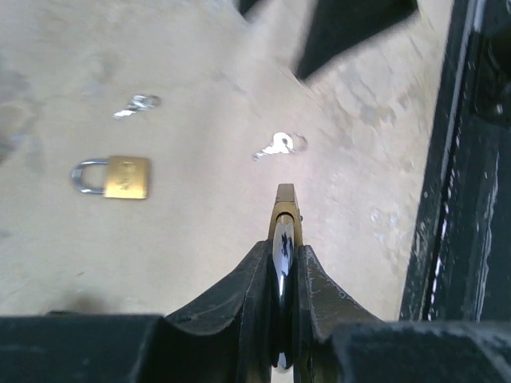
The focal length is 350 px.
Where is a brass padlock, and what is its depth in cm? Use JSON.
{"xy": [125, 187], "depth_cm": 29.5}
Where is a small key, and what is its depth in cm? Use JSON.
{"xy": [283, 144], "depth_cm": 35.9}
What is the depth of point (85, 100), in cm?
30.6
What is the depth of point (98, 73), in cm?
31.3
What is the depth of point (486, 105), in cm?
44.6
